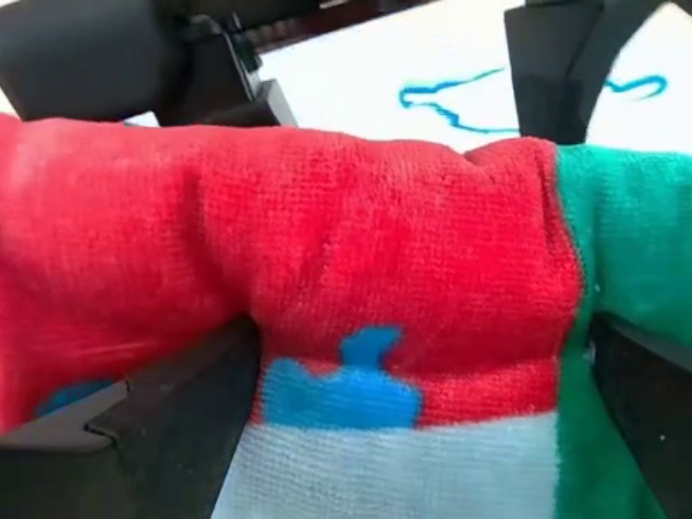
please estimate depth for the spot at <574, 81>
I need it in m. about 0.128 meters
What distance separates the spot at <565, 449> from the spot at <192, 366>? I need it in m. about 0.078 meters
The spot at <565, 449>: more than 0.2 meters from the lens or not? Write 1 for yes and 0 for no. 0
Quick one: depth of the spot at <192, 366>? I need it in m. about 0.079 meters
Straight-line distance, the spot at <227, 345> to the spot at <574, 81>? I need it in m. about 0.117 meters
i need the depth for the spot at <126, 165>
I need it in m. about 0.096 meters
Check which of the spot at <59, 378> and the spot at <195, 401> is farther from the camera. the spot at <59, 378>
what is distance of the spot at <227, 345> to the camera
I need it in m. about 0.089 meters
